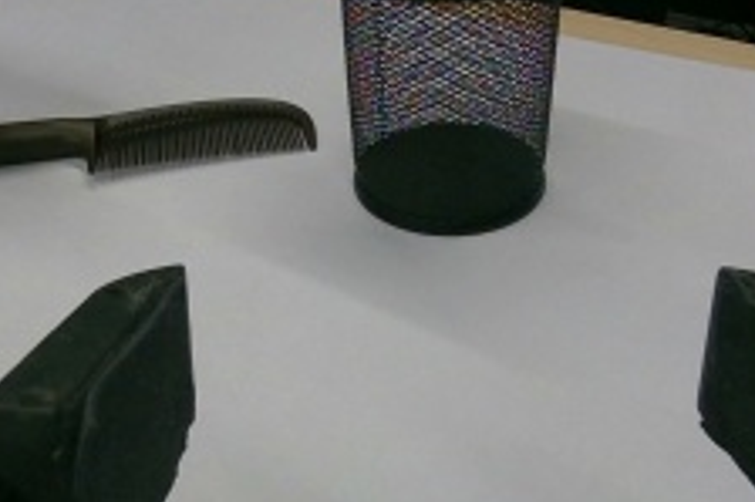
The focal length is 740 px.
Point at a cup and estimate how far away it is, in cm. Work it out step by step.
Position in the image: (436, 139)
Edge pixels: (348, 77), (551, 77)
Size in pixels = 551 - 348 = 203 px
Real size ≈ 7.5 cm
Depth = focal length · real size / size in pixels = 740 · 7.5 / 203 = 27.3 cm
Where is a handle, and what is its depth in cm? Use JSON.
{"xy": [8, 143], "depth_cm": 34.6}
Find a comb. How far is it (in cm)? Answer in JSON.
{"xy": [214, 129], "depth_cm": 35.5}
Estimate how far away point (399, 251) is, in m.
0.291
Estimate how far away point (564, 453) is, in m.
0.214
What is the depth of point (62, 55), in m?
0.453
